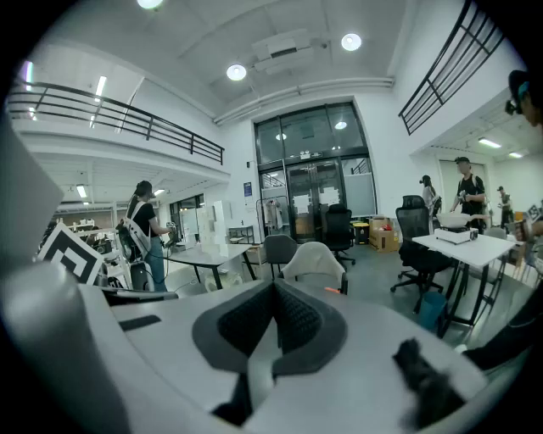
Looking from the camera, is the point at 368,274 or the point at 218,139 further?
the point at 218,139

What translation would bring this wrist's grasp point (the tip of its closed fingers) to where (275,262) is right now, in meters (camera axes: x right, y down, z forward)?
(0.004, 0.536, 1.523)

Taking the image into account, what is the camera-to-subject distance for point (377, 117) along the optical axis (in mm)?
2504

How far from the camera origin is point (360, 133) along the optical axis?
3082mm

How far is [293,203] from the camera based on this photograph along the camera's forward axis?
12.669 ft

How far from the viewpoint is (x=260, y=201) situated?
4.003 m

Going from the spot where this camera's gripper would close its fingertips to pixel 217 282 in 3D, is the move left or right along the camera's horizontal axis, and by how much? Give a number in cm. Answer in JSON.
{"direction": "left", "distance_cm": 48.9}

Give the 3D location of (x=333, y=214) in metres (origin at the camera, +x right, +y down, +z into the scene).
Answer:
(1.128, -0.053, 2.355)

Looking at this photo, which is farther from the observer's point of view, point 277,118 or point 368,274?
point 277,118

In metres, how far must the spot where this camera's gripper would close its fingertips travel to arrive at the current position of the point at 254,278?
1.619

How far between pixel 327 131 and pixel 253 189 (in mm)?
2993

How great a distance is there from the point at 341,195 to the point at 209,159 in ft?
13.514

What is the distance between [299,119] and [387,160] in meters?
3.002

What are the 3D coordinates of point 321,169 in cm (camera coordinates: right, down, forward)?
(136.5, -142.9, 351.8)

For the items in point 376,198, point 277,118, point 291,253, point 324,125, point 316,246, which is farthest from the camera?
point 277,118

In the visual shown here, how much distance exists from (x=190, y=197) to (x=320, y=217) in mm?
5563

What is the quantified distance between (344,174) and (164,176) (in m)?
5.232

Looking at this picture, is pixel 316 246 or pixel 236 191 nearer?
pixel 316 246

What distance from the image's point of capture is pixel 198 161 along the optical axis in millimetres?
2950

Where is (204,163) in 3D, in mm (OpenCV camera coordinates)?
(-1964, -1517, 3148)

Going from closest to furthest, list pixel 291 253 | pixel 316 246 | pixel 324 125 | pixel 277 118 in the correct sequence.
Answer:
1. pixel 316 246
2. pixel 291 253
3. pixel 324 125
4. pixel 277 118

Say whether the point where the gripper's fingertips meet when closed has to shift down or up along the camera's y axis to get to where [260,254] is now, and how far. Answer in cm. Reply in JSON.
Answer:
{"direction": "down", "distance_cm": 43.8}

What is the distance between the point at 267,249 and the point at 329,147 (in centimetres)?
355.9

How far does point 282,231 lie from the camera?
3955mm

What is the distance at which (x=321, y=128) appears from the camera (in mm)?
3448

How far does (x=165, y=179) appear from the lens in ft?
10.165

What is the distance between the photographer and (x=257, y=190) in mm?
4021
